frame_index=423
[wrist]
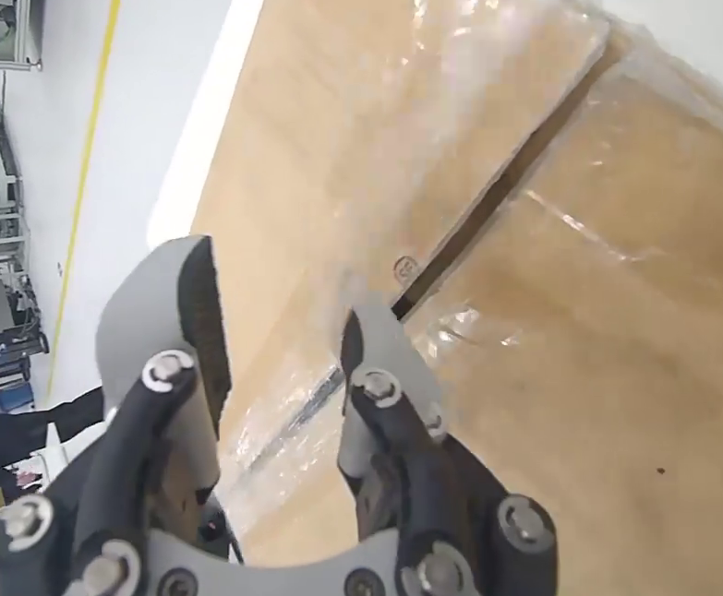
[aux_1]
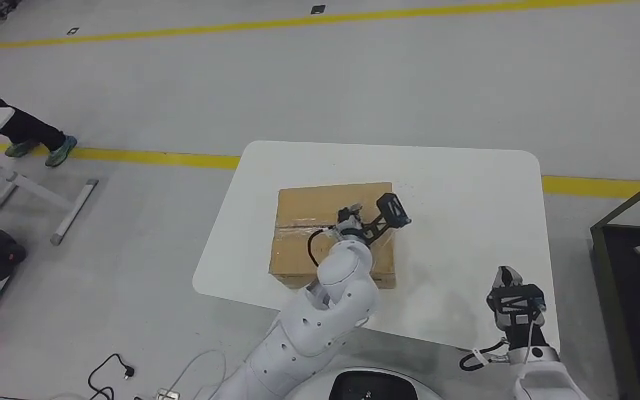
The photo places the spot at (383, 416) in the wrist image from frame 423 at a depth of 0.089m.
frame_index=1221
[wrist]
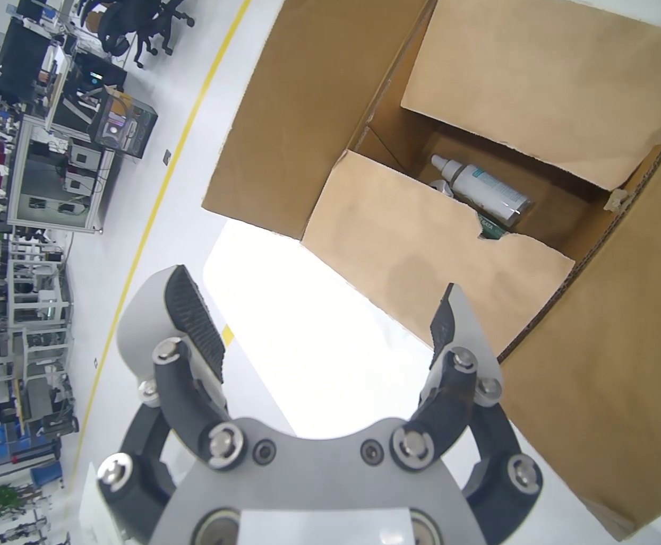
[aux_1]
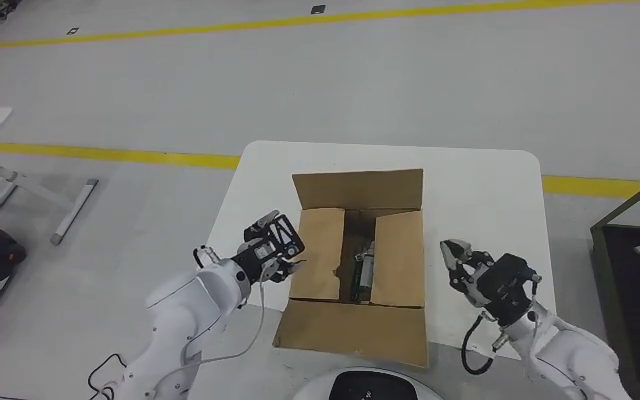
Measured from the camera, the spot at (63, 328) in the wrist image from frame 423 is 3.717m away.
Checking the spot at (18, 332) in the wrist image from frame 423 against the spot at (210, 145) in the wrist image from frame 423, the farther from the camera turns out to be the spot at (18, 332) in the wrist image from frame 423.
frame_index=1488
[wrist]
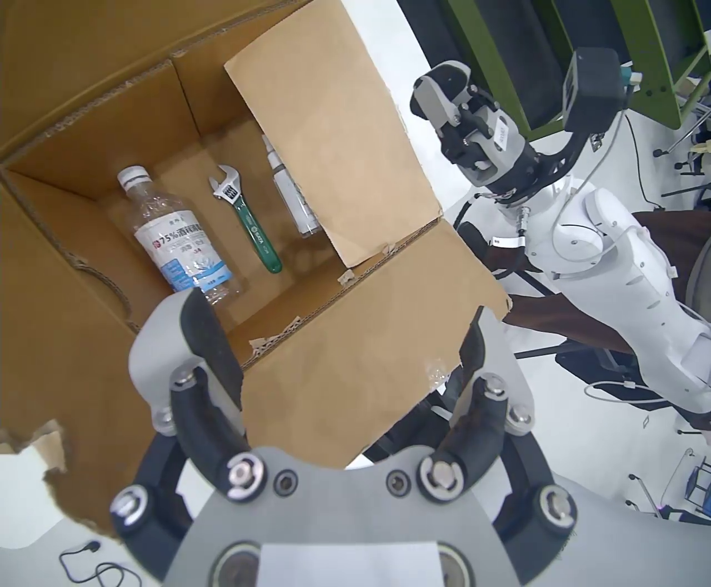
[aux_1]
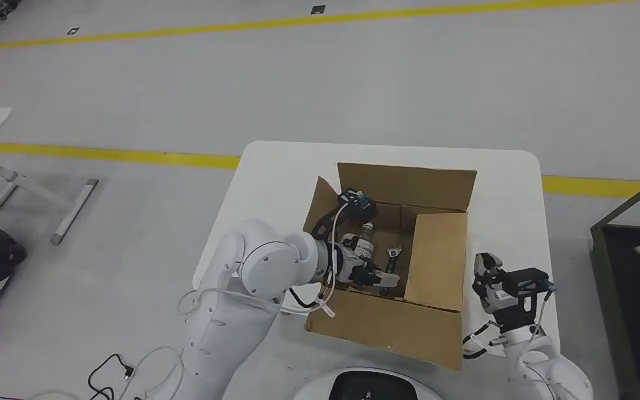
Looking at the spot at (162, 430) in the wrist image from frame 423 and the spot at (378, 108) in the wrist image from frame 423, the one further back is the spot at (378, 108) in the wrist image from frame 423.
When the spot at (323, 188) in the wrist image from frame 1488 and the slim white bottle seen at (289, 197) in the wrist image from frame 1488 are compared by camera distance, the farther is the slim white bottle seen at (289, 197) in the wrist image from frame 1488.
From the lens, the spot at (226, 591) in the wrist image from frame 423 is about 0.058m away.
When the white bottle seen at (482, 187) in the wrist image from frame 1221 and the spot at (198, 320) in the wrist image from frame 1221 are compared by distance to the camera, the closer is the spot at (198, 320) in the wrist image from frame 1221.
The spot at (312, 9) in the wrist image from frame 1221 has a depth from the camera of 0.200m.
